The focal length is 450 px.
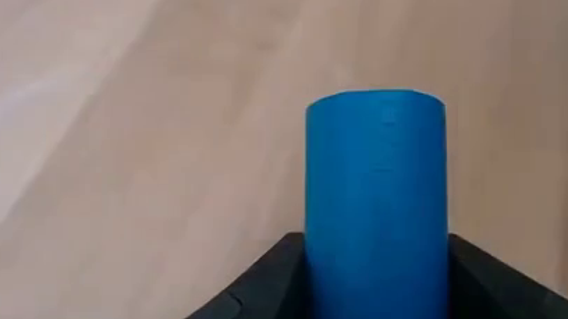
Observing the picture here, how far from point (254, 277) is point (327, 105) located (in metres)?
0.04

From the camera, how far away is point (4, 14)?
0.542 ft

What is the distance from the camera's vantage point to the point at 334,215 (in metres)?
0.09

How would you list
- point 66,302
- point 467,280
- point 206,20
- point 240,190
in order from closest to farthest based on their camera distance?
point 467,280 → point 66,302 → point 240,190 → point 206,20

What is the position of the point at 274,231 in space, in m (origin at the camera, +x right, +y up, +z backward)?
(-0.003, -0.025, -0.153)

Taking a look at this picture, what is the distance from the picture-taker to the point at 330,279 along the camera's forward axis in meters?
0.08

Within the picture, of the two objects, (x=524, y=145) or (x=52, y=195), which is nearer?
(x=52, y=195)

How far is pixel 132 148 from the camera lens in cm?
15.5

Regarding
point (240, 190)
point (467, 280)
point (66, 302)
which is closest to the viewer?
point (467, 280)

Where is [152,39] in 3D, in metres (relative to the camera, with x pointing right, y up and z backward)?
(-0.048, 0.044, -0.173)

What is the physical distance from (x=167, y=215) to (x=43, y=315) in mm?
44

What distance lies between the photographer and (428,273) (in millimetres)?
82

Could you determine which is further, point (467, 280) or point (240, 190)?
point (240, 190)

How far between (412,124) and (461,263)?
0.03 m

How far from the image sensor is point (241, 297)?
0.240 ft

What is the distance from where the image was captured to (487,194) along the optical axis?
17.7 centimetres

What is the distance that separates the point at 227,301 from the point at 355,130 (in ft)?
0.13

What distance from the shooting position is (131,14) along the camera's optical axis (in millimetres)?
175

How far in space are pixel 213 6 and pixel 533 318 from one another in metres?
0.16

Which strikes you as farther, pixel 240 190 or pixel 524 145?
pixel 524 145

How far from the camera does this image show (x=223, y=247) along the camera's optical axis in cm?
14.8

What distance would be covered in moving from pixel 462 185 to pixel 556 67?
0.09 metres

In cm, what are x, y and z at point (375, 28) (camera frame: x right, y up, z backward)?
(4.0, 5.7, -19.9)
